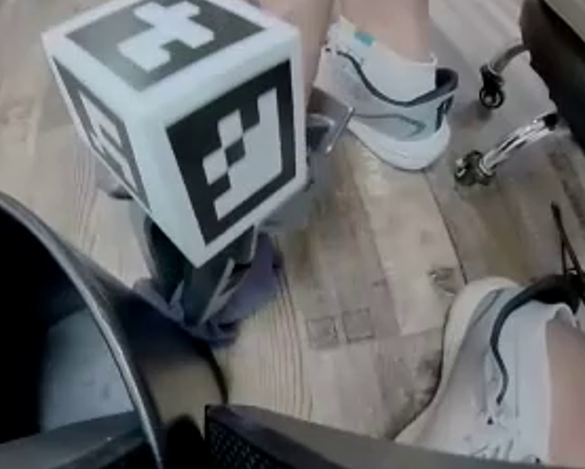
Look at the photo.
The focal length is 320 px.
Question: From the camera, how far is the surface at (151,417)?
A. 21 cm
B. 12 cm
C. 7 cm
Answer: C

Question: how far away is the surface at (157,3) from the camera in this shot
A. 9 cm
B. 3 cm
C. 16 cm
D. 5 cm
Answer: A

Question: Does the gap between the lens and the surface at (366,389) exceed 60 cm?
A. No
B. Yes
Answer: A

